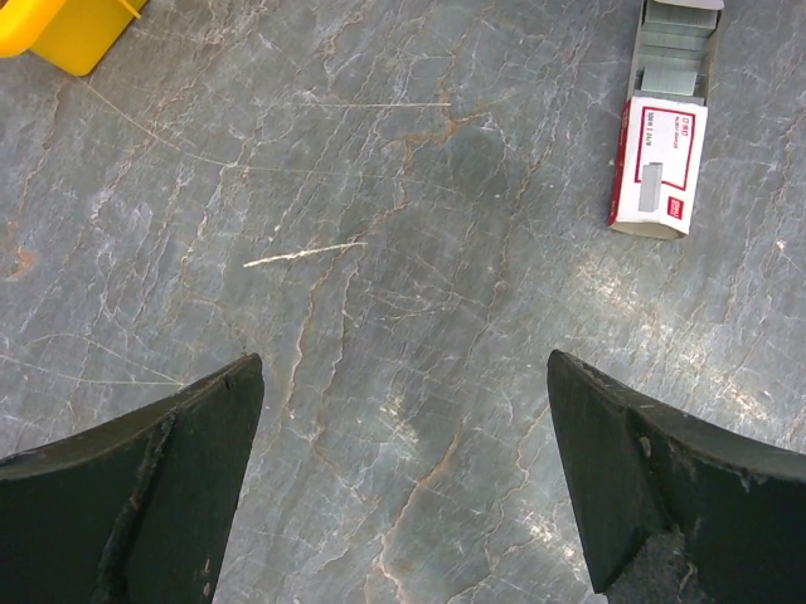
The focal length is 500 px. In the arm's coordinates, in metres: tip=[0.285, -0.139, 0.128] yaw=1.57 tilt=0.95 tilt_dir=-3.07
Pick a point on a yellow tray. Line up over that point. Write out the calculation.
Yellow tray: pixel (71, 32)
Where the gripper would land: (428, 355)
Offset right in the picture ≈ -0.182 m
Offset up in the picture ≈ 0.172 m
Picture right, in the arm's axes = (cos(yaw), sin(yaw)) = (cos(1.57), sin(1.57)) = (0.001, 1.000)
Picture up, in the arm's axes = (-sin(yaw), cos(yaw)) = (-1.000, 0.001)
Move = offset right * picture right + offset up * picture up = -0.182 * (0.001, 1.000) + 0.172 * (-1.000, 0.001) = (-0.172, -0.182) m
Goal = tip + move = (0.285, -0.139) + (-0.172, -0.182) = (0.113, -0.321) m
Distance to move = sqrt((-0.172)^2 + (-0.182)^2) = 0.250 m
Already lined up (within 0.02 m)? 0.250 >= 0.02, so no
